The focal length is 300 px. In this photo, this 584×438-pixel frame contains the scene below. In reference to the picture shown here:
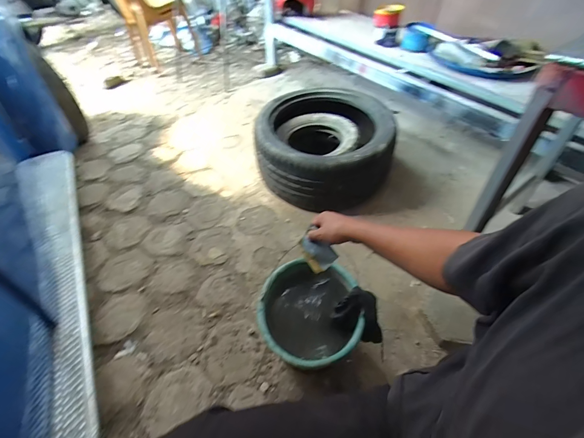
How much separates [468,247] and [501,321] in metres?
0.151

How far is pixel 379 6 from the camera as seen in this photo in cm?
137.0

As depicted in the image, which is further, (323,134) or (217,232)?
(323,134)

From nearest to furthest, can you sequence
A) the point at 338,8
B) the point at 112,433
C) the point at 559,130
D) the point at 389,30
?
the point at 112,433, the point at 559,130, the point at 389,30, the point at 338,8

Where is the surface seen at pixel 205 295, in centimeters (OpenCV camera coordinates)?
(-30.8, 27.5, 108.5)

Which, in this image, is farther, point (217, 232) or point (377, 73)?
point (377, 73)

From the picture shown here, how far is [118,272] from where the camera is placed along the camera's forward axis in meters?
1.140

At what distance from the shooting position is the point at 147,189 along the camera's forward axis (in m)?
1.418

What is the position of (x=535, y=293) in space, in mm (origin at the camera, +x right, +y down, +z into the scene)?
(179, 55, 223)

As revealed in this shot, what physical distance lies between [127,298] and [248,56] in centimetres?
201.7

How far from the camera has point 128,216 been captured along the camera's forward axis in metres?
1.295

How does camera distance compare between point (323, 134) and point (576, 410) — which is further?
point (323, 134)

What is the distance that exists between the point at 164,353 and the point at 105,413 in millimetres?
199

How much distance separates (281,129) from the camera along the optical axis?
1.457 meters

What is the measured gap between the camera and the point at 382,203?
129.7 cm

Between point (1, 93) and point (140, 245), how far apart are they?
82.0 centimetres

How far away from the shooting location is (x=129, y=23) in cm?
217.9

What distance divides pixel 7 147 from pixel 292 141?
45.16 inches

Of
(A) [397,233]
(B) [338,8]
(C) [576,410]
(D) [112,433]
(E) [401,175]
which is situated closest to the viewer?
(C) [576,410]

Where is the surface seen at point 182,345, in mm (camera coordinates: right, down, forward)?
(-344, 400, 957)

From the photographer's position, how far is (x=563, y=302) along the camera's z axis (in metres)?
0.201

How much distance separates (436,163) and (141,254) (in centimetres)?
140.3

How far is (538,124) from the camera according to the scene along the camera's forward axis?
64.4cm
